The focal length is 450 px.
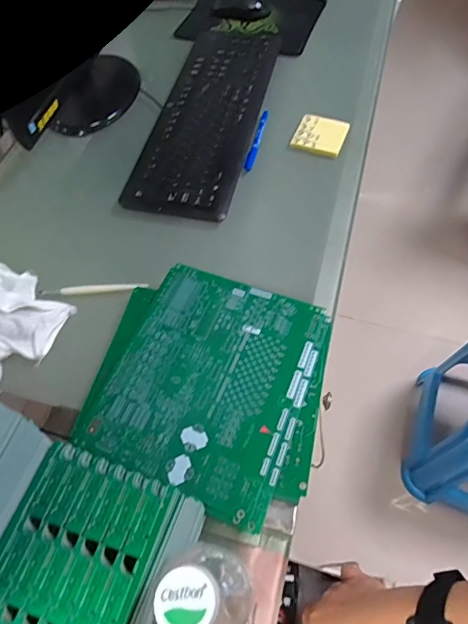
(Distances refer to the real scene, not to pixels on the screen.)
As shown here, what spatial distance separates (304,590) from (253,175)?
22.23 inches

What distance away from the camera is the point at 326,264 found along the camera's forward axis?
0.620 meters

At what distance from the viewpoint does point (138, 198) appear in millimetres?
657

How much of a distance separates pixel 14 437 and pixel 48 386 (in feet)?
0.950

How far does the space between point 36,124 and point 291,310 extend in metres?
0.455

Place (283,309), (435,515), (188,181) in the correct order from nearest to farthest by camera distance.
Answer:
1. (283,309)
2. (188,181)
3. (435,515)

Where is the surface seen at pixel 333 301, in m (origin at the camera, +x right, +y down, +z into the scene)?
(0.128, -0.013, 0.581)

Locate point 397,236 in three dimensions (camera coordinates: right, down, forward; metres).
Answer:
(0.559, -0.257, 1.541)

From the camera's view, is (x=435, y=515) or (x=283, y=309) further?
(x=435, y=515)

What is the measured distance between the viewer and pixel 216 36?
86.3cm

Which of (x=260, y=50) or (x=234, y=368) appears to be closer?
(x=234, y=368)

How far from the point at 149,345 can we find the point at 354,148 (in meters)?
0.450

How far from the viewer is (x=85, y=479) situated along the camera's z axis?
0.280m

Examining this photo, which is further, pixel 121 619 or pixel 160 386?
pixel 160 386

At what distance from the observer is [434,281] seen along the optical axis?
149.2 cm

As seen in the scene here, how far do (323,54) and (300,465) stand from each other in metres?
0.756

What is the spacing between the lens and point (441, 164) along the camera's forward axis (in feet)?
5.768

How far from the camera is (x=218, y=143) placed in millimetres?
702

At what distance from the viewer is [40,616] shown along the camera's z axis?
24.4 cm

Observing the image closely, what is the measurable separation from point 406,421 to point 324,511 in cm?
36.5

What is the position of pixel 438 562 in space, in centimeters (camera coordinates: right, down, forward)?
(48.4, 59.4, 107.2)

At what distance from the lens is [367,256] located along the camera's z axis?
5.097 feet

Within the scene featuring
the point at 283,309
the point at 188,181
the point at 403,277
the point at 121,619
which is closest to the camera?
the point at 121,619
